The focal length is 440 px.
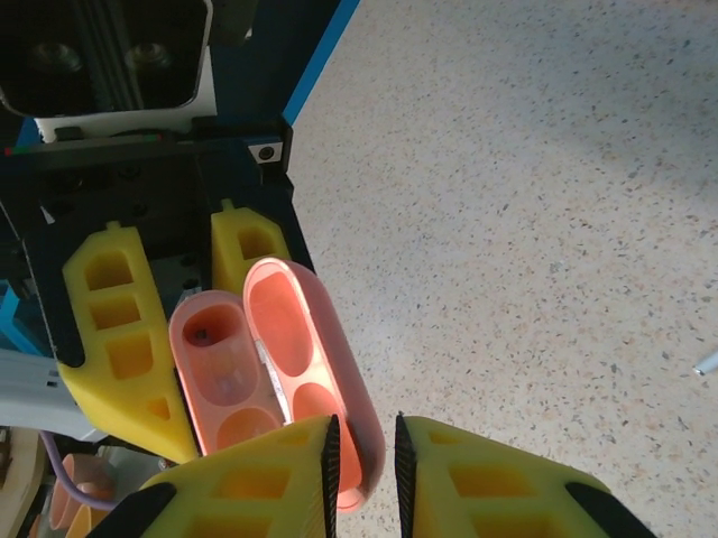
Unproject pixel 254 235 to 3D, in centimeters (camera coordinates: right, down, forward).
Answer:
(-3.2, -1.1, 13.1)

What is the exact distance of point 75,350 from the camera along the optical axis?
4.05 inches

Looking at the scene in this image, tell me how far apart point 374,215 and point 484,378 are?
201mm

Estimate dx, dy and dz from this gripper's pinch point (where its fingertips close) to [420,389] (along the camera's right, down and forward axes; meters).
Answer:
(0.045, 0.056, 0.251)

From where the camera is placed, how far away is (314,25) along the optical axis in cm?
64.2

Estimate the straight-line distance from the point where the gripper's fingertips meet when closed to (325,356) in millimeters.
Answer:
19

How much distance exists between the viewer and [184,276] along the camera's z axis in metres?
0.163

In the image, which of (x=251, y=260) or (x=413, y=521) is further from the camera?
(x=251, y=260)

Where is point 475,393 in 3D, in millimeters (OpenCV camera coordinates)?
(80, 85, 308)

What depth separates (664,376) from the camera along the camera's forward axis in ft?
0.751

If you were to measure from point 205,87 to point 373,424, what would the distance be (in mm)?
117

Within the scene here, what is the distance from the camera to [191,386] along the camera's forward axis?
10.2cm

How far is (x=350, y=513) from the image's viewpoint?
0.363m

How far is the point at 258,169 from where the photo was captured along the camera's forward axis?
0.140m

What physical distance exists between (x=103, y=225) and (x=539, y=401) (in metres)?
0.257

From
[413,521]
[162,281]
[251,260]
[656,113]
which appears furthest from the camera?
[656,113]

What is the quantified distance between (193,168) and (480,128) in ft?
0.951

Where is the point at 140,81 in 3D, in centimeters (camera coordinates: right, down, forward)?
(-5.2, -4.6, 10.3)

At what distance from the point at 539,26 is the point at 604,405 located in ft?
0.954

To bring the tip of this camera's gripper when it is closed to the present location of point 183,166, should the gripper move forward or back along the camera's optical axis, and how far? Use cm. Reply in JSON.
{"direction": "forward", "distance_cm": 4.3}

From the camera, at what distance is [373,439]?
9.2 centimetres

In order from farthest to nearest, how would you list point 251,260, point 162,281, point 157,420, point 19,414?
point 19,414
point 162,281
point 251,260
point 157,420

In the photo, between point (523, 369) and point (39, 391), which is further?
point (39, 391)

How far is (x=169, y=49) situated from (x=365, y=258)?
341mm

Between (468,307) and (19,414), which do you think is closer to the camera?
(468,307)

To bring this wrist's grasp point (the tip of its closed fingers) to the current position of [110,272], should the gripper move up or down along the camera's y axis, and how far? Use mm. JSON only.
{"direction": "up", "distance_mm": 35}

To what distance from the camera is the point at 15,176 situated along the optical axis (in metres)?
0.114
